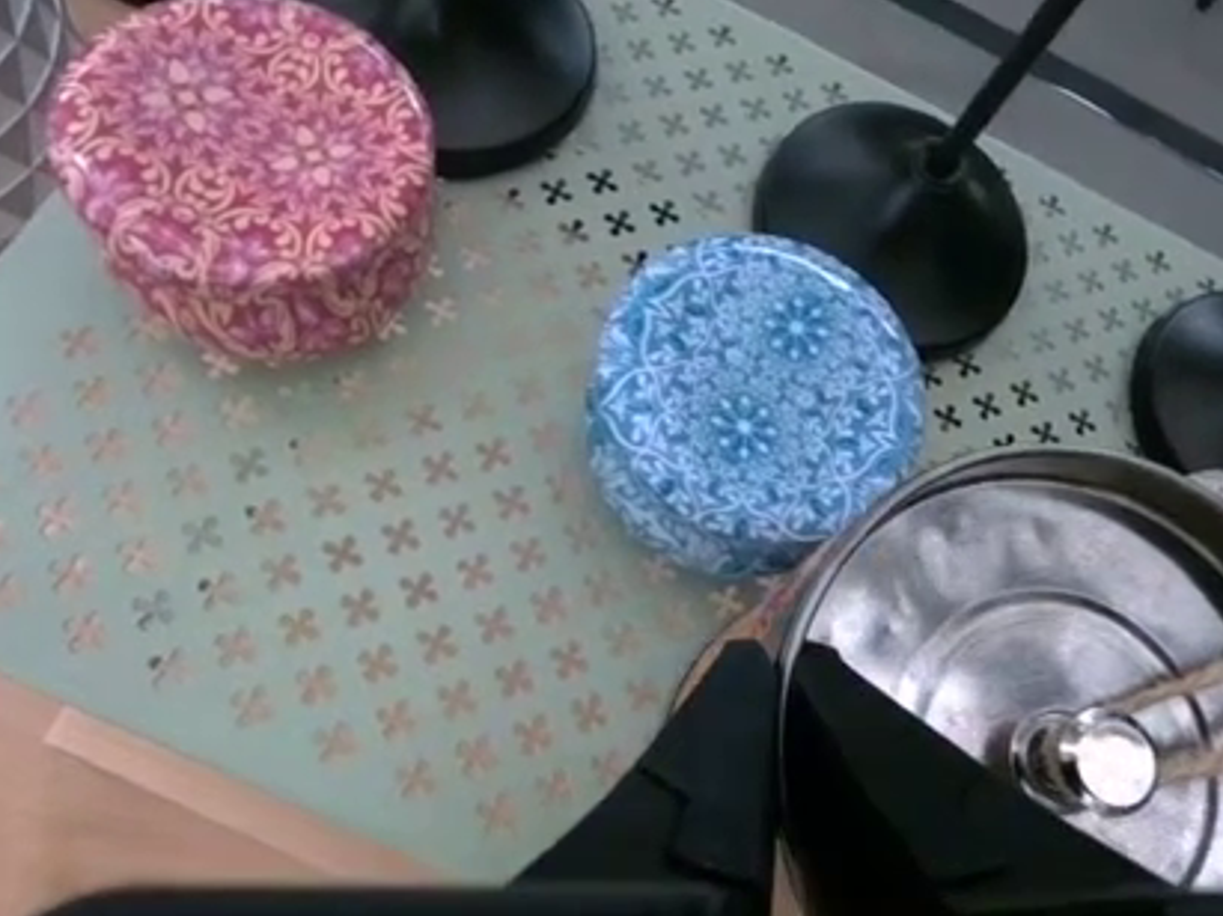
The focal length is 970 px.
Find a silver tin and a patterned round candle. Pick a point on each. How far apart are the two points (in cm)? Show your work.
Silver tin: pixel (1045, 578), depth ≈ 12.7 cm
Patterned round candle: pixel (239, 114), depth ≈ 16.7 cm
Offset across the image ≈ 14.8 cm
Depth offset = 16.7 − 12.7 = 4.0 cm
Total distance = √(offset across the image² + depth offset²) = √(14.8² + 4.0²) = 15.3 cm
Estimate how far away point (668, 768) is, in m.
0.07
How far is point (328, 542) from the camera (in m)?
0.19
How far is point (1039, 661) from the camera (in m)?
0.12
